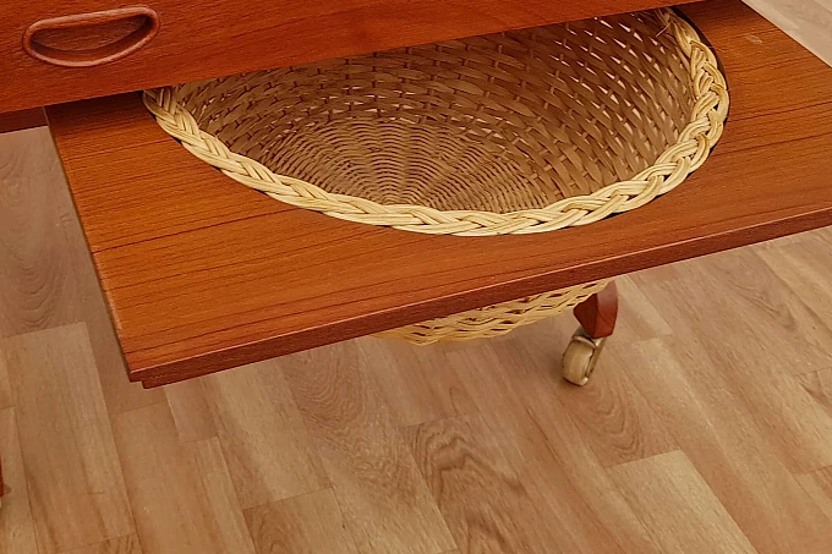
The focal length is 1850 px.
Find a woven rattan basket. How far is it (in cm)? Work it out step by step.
Pixel: (470, 136)
Edges: (179, 141), (724, 118)
Span in pixels = √((724 − 179)² + (141 − 118)²) = 545 px
Real span ≈ 36.9 cm
Distance = focal length × real span / span in pixels = 1850 × 36.9 / 545 = 125.3 cm
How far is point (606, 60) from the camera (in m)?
1.191
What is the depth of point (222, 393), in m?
1.269
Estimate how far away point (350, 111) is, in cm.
132.1
